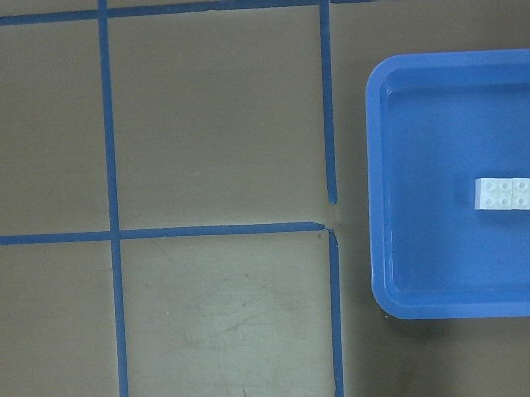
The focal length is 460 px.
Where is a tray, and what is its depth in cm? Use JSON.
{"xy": [453, 119], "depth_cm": 49.2}
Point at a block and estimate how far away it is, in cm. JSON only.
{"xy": [493, 192], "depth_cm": 47.3}
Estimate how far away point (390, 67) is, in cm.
46.2
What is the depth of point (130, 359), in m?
0.519
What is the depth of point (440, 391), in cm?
50.5
